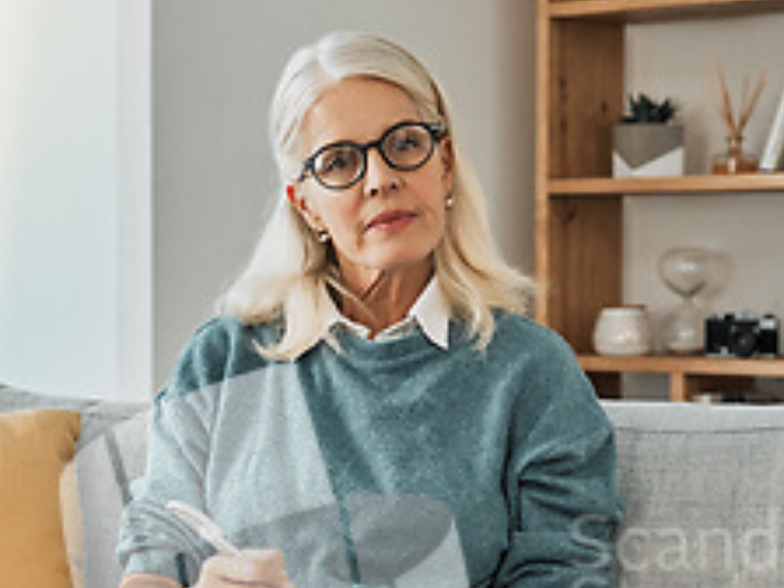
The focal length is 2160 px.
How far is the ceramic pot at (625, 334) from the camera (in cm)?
445.7
